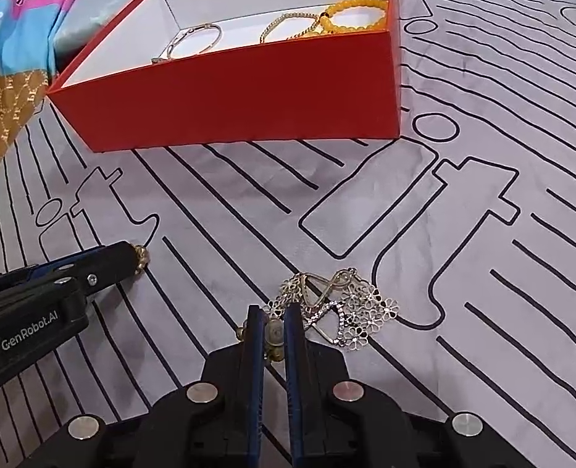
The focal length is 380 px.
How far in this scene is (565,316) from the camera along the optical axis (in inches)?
4.97

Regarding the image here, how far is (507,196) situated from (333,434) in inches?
5.79

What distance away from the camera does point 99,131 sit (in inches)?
9.57

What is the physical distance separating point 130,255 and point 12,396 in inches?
4.90

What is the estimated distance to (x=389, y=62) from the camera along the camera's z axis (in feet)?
0.511

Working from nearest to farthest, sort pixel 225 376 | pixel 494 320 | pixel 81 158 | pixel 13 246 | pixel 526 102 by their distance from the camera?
pixel 225 376
pixel 494 320
pixel 526 102
pixel 13 246
pixel 81 158

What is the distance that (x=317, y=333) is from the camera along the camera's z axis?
0.514 feet

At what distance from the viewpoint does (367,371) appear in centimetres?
14.2

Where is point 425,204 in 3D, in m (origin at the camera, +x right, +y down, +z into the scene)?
(0.064, -0.013, 0.172)

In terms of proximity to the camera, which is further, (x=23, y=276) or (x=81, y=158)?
(x=81, y=158)

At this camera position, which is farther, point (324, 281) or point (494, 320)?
point (324, 281)

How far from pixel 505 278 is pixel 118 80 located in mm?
225

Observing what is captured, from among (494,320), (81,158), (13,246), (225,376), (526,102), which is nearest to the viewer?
(225,376)

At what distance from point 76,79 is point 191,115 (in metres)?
0.117

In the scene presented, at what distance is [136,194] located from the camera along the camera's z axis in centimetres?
22.7

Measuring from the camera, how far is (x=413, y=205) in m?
0.173

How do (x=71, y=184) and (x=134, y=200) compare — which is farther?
(x=71, y=184)

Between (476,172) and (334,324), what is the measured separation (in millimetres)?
102

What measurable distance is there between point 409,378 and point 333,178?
0.344ft

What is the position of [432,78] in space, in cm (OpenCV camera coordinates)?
(9.2, -9.7, 21.5)

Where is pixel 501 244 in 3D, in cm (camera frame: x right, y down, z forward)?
(9.5, 0.5, 15.1)

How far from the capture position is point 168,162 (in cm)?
23.4

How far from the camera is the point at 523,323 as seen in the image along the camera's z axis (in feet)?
0.431
